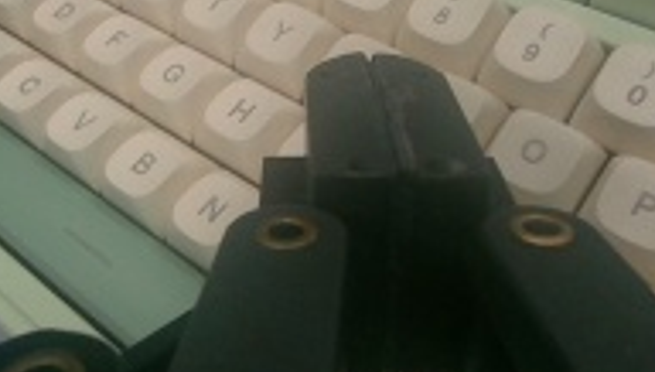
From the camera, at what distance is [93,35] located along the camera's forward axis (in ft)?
0.52

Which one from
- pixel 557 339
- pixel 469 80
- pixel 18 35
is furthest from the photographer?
pixel 18 35

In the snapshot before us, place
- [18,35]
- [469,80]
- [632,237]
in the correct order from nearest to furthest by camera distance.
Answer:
[632,237]
[469,80]
[18,35]

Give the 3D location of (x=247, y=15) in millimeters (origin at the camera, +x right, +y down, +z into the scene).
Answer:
(-17, -36, 154)

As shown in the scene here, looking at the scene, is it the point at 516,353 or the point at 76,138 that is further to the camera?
the point at 76,138

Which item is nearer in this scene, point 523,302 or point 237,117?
point 523,302

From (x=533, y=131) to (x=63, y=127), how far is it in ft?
0.30

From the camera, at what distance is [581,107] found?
0.13 meters

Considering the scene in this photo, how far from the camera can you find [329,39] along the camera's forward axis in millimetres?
146

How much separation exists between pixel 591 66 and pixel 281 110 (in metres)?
0.06

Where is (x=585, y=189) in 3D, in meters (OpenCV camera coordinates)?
(0.042, 0.000, 0.121)

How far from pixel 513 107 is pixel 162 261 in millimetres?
69

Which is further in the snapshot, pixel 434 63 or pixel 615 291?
pixel 434 63

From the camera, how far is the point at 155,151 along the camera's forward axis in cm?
14.1

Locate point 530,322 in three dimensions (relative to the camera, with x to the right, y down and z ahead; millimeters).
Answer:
(17, 11, 62)

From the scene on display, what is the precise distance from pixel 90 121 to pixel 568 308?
11.2 centimetres

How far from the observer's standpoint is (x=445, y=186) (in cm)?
7.2

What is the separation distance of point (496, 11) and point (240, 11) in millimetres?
53

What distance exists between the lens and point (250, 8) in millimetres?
155

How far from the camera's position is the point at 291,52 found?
0.14 m

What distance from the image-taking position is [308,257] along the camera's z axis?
0.07 metres

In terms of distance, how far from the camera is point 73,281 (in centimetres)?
13.4

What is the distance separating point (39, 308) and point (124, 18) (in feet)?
0.21
